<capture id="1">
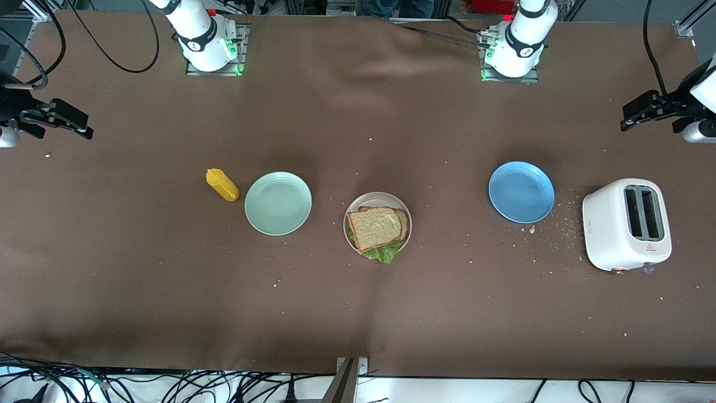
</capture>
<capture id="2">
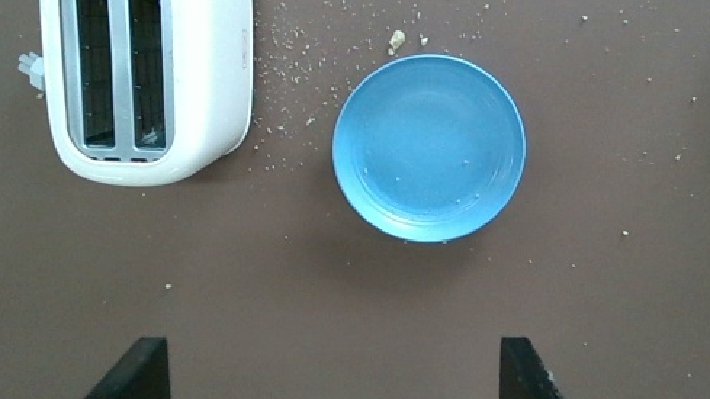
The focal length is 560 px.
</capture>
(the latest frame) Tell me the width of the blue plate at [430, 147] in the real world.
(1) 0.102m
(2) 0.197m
2
